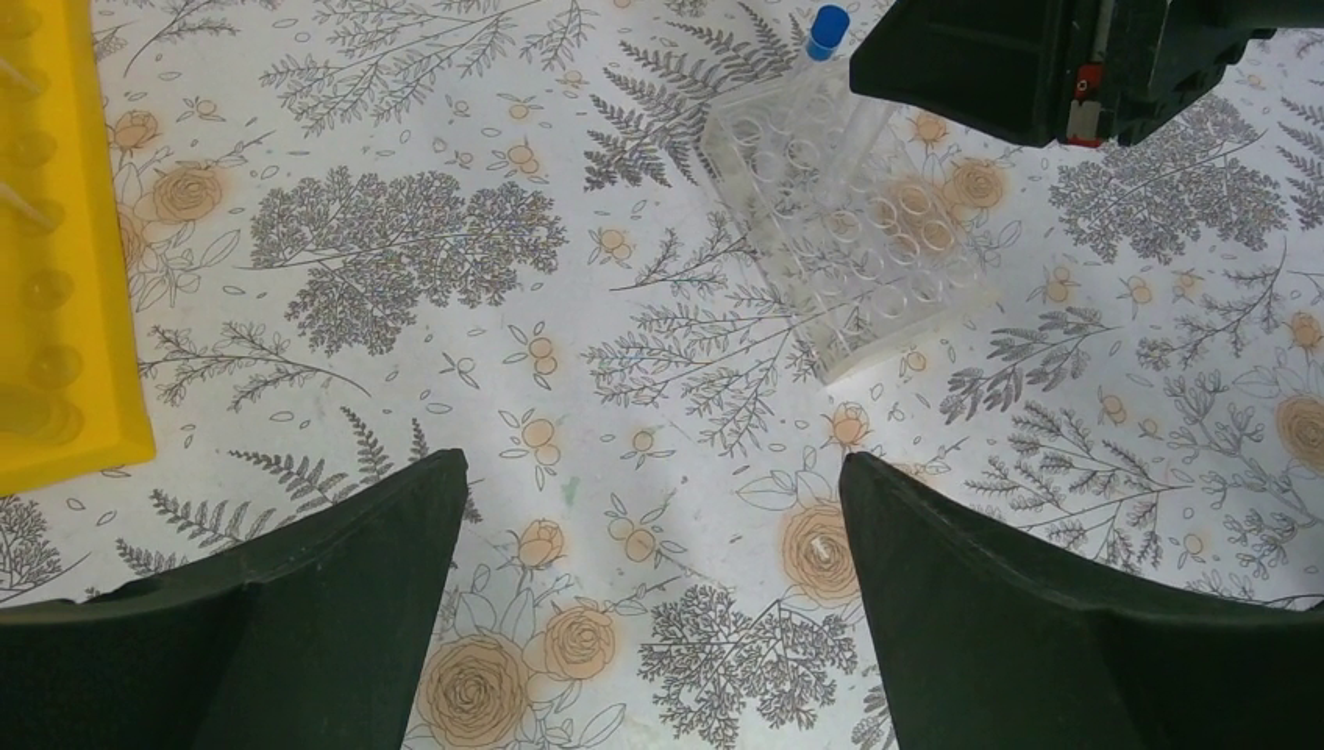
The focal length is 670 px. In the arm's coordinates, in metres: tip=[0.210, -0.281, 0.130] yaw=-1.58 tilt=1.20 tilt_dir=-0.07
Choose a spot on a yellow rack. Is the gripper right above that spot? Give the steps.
Yellow rack: at (55, 313)
Spot straight below the gripper: (613, 527)
Offset right in the image ~ -0.211 m
Offset up in the image ~ 0.072 m
Image right, in the arm's axes = (cos(yaw), sin(yaw)) = (cos(-1.58), sin(-1.58)) = (-0.009, -1.000)
Image up, in the arm's axes = (-sin(yaw), cos(yaw)) = (1.000, -0.009)
Move = offset right * image right + offset up * image up = -0.211 * (-0.009, -1.000) + 0.072 * (1.000, -0.009) = (0.074, 0.210) m
New position = tip + move = (0.210, -0.281) + (0.074, 0.210) = (0.284, -0.071) m
Distance to move = sqrt(0.074**2 + 0.210**2) = 0.223 m
Lined up (within 0.02 m)? 0.223 >= 0.02, so no
